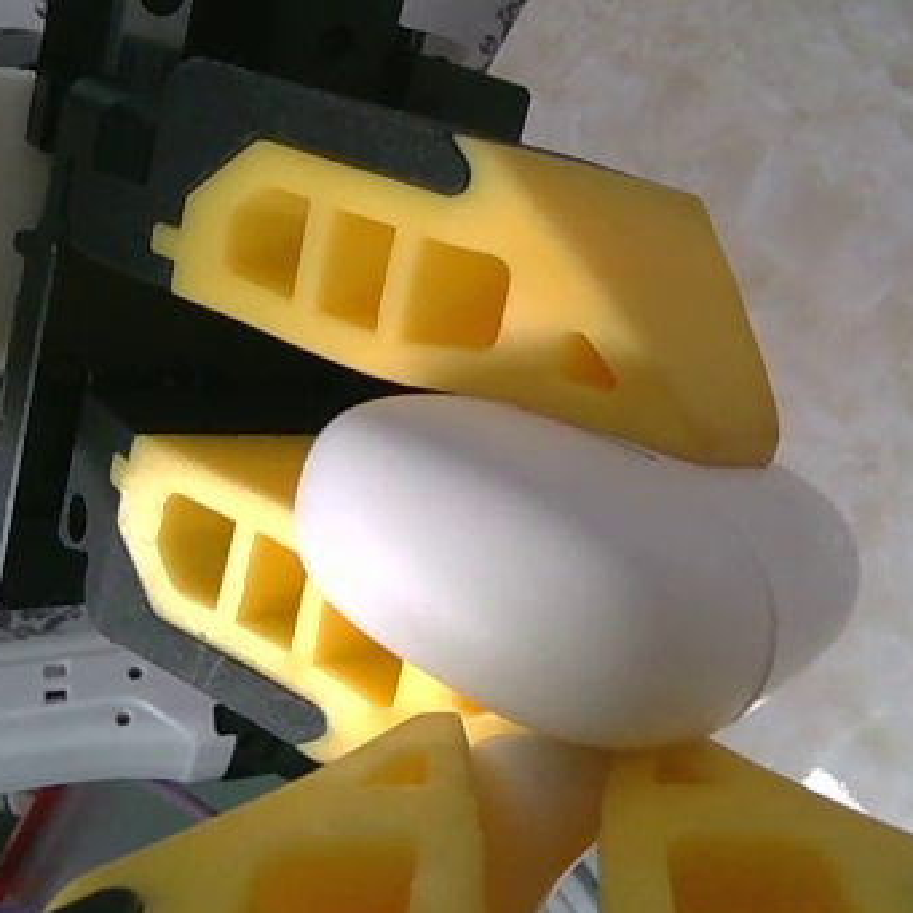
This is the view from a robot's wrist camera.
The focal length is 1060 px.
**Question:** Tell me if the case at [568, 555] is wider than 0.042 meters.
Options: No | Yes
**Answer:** No

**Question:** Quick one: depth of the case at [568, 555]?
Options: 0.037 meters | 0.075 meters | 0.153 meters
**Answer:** 0.075 meters

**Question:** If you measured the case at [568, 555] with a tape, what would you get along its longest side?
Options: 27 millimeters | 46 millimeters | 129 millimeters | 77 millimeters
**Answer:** 46 millimeters

